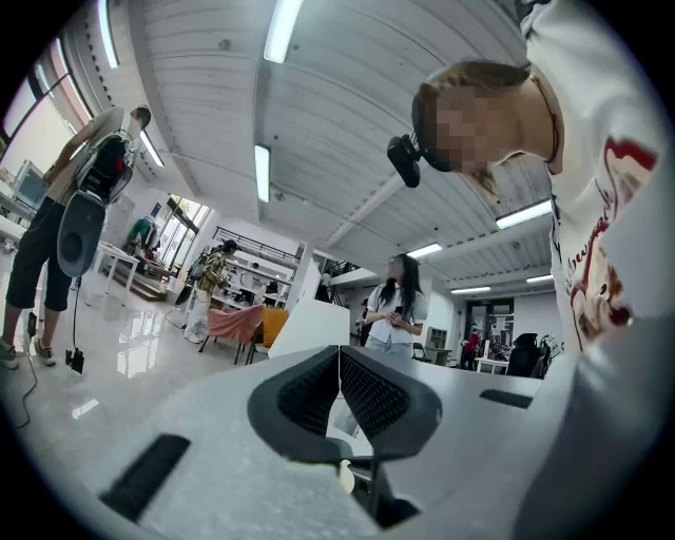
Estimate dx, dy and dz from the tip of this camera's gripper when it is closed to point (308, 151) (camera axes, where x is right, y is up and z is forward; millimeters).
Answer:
(-410, 1695, 1796)

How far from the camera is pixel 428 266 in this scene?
4122mm

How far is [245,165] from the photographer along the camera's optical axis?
2255 mm

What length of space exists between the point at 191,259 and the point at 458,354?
440.22 inches

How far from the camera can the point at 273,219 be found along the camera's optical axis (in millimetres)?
4009

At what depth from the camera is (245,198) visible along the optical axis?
10.751 ft

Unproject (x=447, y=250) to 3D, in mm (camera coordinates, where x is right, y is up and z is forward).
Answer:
(2454, 408, 3116)

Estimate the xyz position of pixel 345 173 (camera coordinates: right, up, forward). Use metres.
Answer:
(0.120, 1.428, 2.168)

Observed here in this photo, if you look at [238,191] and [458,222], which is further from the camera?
[238,191]

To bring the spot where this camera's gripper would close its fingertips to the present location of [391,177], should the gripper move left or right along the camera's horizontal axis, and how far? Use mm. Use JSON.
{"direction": "right", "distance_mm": 756}

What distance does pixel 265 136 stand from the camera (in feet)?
5.66

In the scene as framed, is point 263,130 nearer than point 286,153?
Yes

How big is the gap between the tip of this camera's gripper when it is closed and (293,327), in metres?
0.28

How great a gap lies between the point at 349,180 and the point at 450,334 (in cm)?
582.0

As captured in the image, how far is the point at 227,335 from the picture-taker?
1782 mm

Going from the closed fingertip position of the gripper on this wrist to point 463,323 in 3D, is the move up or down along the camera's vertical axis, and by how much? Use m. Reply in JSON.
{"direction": "down", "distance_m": 2.022}

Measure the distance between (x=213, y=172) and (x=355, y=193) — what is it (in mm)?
2953

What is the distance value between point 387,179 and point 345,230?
150.9 centimetres

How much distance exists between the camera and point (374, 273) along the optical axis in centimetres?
536.1

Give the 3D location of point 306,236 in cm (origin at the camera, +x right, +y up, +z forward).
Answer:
(-85.7, 88.7, 430.2)

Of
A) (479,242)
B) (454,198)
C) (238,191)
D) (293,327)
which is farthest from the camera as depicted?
(238,191)

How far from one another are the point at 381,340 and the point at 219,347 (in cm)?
244.9

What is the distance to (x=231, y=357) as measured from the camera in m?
1.88

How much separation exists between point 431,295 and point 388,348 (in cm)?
429.7

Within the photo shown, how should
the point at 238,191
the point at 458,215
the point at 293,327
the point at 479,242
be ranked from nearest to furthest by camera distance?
the point at 293,327, the point at 458,215, the point at 479,242, the point at 238,191

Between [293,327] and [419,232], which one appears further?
[419,232]

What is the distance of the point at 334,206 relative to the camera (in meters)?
2.97
